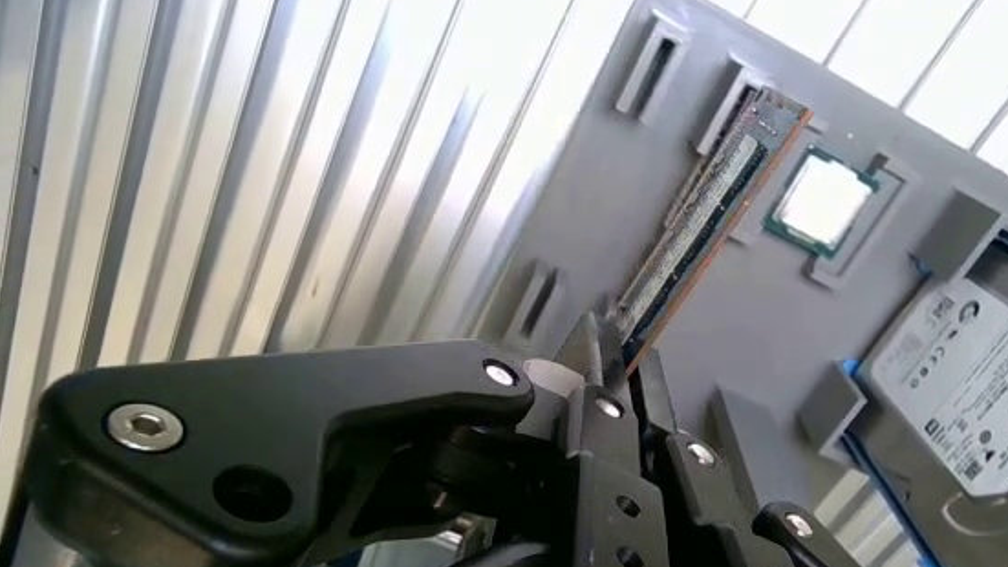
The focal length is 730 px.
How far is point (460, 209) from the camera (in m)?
0.32
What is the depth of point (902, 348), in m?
0.33
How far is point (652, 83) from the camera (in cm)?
29.1
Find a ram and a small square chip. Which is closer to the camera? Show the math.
Ram: pixel (699, 224), depth ~ 13.3 cm
Small square chip: pixel (829, 202), depth ~ 30.7 cm
Comparison: 13.3 < 30.7
Closer: ram
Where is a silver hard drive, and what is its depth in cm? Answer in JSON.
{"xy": [990, 408], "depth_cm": 26.7}
